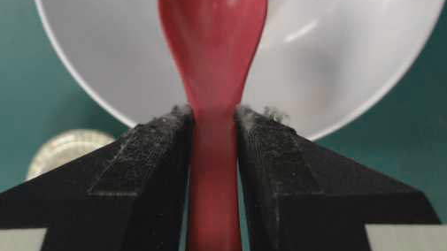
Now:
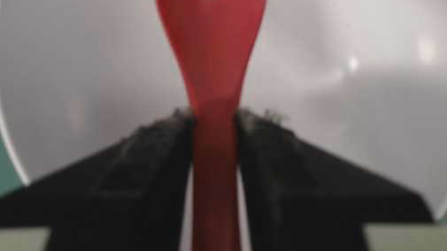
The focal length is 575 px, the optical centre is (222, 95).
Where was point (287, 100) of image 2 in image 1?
[292, 5]
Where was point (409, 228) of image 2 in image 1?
on the gripper
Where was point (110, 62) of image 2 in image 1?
out of view
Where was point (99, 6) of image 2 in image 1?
out of view
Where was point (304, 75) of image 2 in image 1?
out of view
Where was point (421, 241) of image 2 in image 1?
on the gripper
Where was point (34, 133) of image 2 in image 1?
out of view
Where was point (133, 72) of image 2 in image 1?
out of view
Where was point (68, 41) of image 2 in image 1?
out of view
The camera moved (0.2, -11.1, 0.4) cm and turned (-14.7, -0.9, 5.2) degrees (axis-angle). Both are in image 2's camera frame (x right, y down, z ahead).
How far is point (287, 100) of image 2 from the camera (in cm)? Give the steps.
Match in image 1: (292, 5)
Lens distortion: small
With the camera's turn undone = (292, 5) rotated by (14.7, 0.9, -5.2) degrees = (291, -163)
Shift in y = -163 - 100 = -263 px
Pixels from centre = -163 - 95 = -258 px
Depth = (focal length * move down - pixels from centre * move ahead) / shift = (575 * (-11.1) - (-258) * 0.4) / (-263) = (-6382.5 - (-103.2)) / (-263) = -6279.3 / (-263) = 23.9 cm
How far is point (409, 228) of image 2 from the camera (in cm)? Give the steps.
Match in image 1: it moves with the camera, so can't triangulate
Depth by eye: about 7.8 cm
